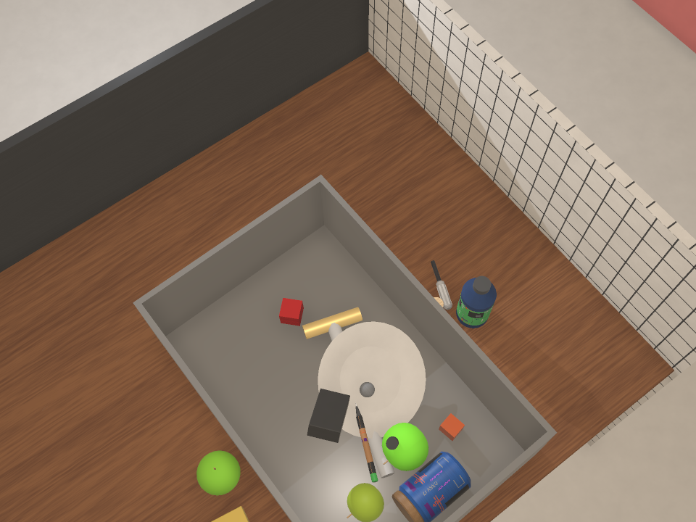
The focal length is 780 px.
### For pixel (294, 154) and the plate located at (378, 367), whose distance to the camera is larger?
pixel (294, 154)

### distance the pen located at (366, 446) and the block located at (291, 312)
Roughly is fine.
approx. 0.3 metres

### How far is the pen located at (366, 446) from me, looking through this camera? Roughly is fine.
approx. 1.3 metres

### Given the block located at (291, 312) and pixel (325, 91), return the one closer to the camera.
the block located at (291, 312)

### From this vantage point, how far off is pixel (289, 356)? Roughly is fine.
approx. 1.4 metres

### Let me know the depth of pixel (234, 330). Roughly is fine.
approx. 1.5 metres

